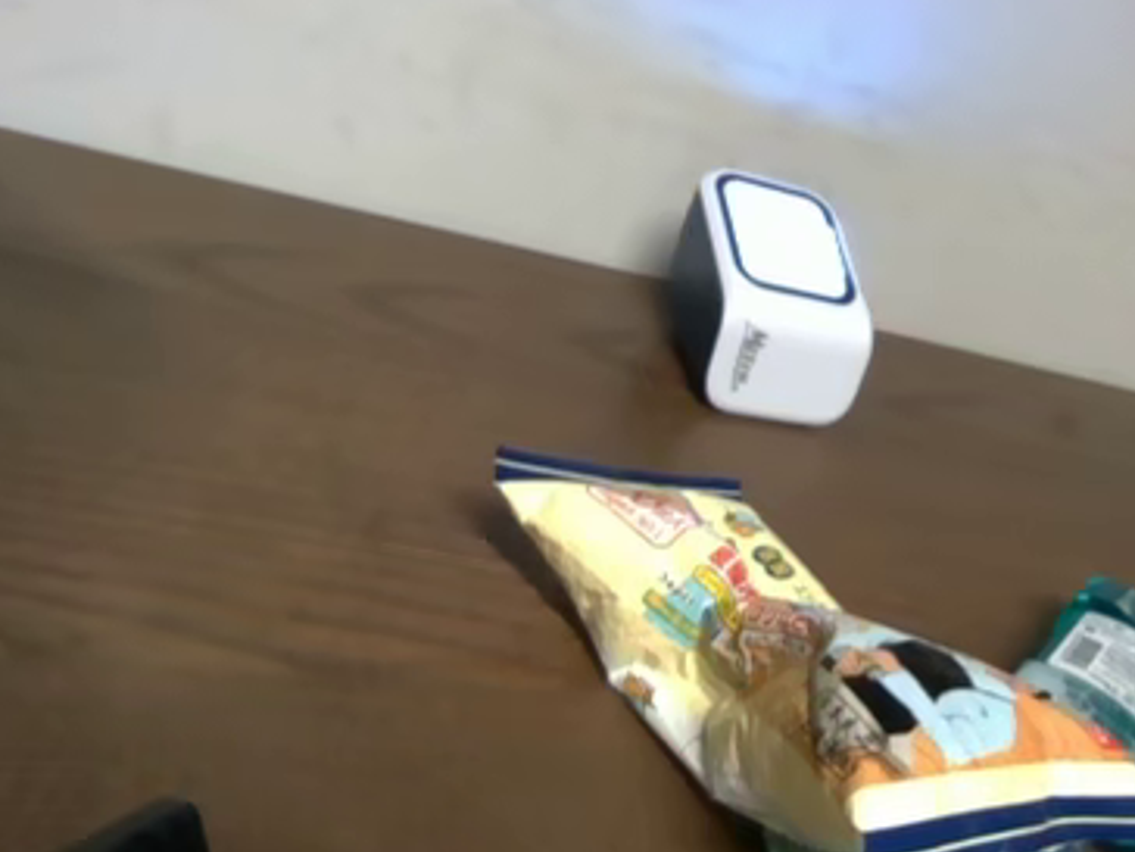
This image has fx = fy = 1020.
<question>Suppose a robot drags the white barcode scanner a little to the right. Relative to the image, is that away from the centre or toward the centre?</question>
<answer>away from the centre</answer>
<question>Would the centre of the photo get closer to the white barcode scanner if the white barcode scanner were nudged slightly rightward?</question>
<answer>no</answer>
